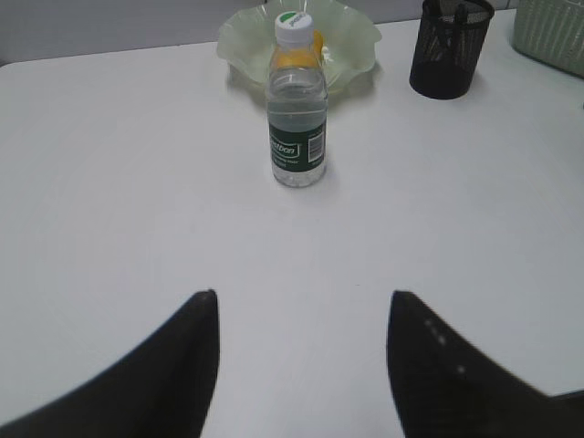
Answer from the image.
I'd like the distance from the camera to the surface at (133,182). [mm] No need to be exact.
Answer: 486
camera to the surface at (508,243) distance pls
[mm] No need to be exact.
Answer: 426
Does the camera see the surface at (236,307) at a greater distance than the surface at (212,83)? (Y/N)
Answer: N
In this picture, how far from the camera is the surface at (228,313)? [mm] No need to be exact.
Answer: 382
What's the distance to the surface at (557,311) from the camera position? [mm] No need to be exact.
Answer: 380
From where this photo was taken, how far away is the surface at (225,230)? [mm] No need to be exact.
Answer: 441
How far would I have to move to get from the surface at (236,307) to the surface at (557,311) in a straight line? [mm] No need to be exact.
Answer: 270
